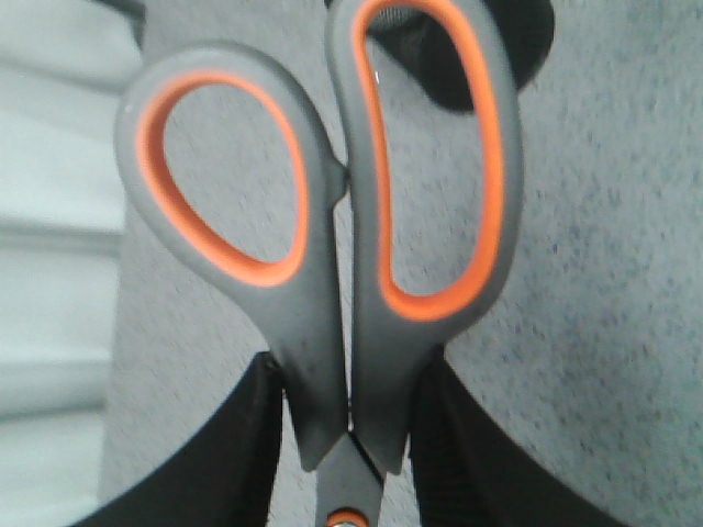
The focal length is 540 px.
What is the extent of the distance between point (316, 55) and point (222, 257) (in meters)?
0.32

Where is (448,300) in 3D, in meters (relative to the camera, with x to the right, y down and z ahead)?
(0.019, 0.012, 0.108)

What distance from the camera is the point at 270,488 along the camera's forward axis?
0.298 feet

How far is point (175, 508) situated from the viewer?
0.205 ft

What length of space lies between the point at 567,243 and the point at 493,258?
0.594 ft

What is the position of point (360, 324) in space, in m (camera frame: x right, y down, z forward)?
(0.002, 0.016, 0.106)

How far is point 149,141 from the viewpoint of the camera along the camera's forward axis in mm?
111

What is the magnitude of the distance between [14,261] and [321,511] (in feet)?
1.30

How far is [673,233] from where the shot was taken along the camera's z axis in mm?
246

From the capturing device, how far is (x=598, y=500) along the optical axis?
0.797ft

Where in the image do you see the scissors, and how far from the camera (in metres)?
(331, 276), 0.108 metres

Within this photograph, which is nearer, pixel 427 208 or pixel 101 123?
pixel 427 208

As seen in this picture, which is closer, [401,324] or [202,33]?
[401,324]

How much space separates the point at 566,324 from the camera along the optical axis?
0.26m

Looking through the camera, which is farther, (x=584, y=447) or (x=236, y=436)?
(x=584, y=447)

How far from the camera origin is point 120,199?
49.4cm

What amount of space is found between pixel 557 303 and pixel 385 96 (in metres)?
0.17

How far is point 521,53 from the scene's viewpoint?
29.1 cm
